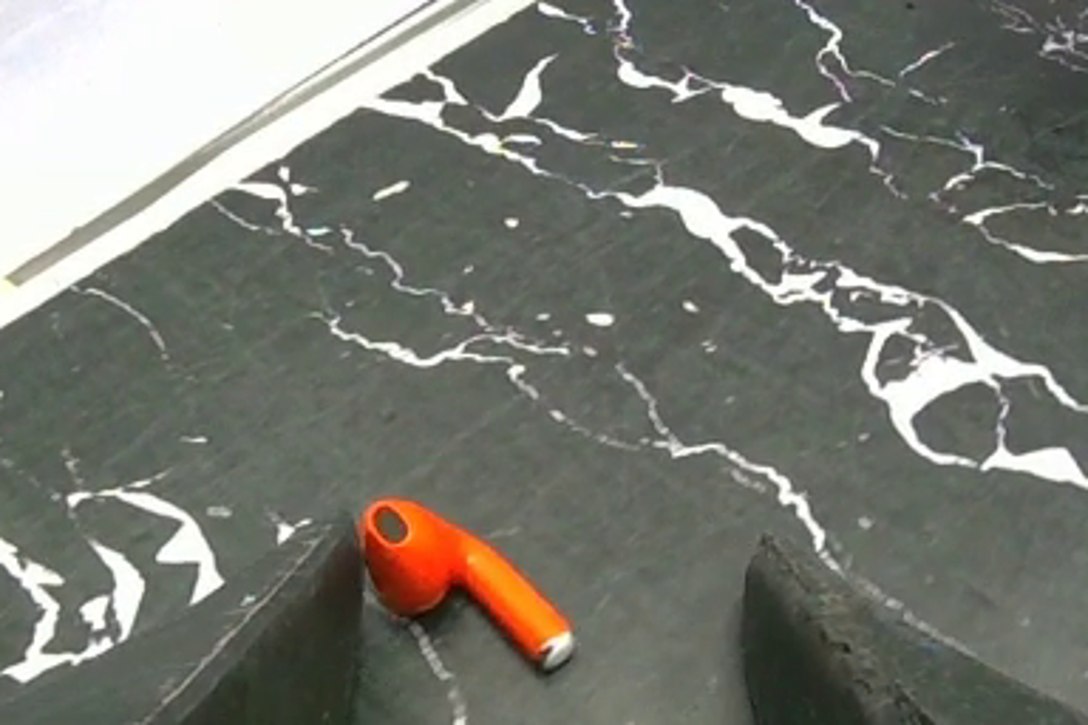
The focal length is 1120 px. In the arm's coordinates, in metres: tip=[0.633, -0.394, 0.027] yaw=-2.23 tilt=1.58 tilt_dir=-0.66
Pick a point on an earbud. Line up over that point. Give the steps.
Earbud: at (420, 559)
Spot straight below the gripper: (551, 592)
Offset right in the picture ≈ -0.016 m
Offset up in the picture ≈ 0.000 m
Picture right, in the arm's axes = (cos(yaw), sin(yaw)) = (cos(-2.23), sin(-2.23)) = (-0.612, -0.790)
Picture up, in the arm's axes = (-sin(yaw), cos(yaw)) = (0.790, -0.612)
Move = offset right × picture right + offset up × picture up = -0.016 × (-0.612, -0.790) + 0.000 × (0.790, -0.612) = (0.010, 0.013) m
Goal = tip + move = (0.633, -0.394) + (0.010, 0.013) = (0.643, -0.381) m
Length of the move = √(0.010² + 0.013²) = 0.016 m
Lined up before moving (within 0.02 m)? 0.016 < 0.02, so yes
